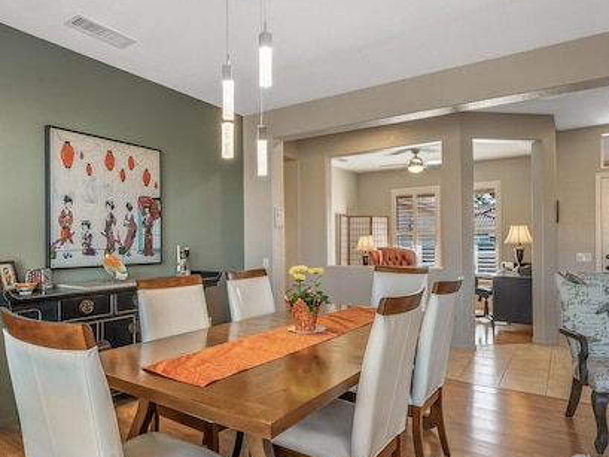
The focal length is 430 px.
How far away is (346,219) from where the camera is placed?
829 centimetres

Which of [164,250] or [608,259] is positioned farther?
[608,259]

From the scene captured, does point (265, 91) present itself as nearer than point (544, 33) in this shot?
No

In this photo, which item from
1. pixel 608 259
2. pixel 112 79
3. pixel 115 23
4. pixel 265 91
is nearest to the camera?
pixel 115 23

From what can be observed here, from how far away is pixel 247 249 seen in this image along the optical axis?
192 inches

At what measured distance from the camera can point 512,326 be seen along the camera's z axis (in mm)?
6513

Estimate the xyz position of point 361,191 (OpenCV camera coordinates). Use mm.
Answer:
(1144, -759, 9202)

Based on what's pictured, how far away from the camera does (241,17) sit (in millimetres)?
2775

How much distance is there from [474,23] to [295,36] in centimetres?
117

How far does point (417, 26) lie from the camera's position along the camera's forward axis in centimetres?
300

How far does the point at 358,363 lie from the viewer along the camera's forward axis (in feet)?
5.78

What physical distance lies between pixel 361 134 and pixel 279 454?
4.75 metres

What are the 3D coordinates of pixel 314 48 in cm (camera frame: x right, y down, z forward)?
(6, -132, 326)

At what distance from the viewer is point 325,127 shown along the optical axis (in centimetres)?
431

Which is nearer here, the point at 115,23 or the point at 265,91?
the point at 115,23

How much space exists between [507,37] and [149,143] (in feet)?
9.52

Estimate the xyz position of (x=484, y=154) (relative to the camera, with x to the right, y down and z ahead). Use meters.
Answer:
(2.99, -1.23, 7.64)

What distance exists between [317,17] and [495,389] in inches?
127

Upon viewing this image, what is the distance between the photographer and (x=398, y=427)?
187 centimetres

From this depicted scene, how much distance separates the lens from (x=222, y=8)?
2658 mm

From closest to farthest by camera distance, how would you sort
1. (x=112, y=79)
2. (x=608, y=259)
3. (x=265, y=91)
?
(x=112, y=79) < (x=265, y=91) < (x=608, y=259)

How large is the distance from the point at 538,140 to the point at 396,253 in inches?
98.7

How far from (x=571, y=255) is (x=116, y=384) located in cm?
633
